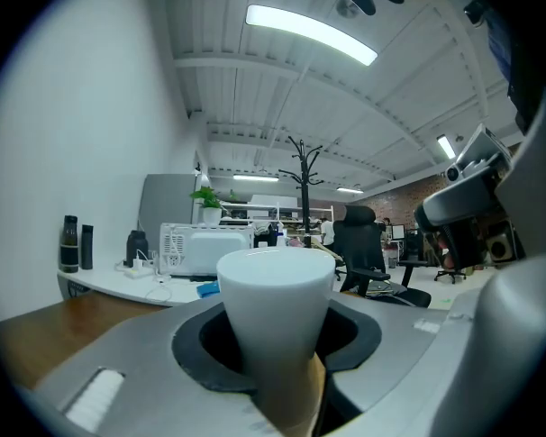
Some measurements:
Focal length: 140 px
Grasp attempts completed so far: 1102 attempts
**Does the camera see the point at 220,159 at a greater distance than the bottle at 276,301? True or false?**
true

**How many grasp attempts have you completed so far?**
I have completed 1102 grasp attempts so far.

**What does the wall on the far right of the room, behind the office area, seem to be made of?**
It seems to be made of brick.

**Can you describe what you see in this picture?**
A smooth white cup-like object is held up close at the gripper, with a white desk, a potted plant, a black office chair and a coat stand in a bright office behind it.

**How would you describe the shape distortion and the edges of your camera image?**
Wide fisheye view with dark corners.

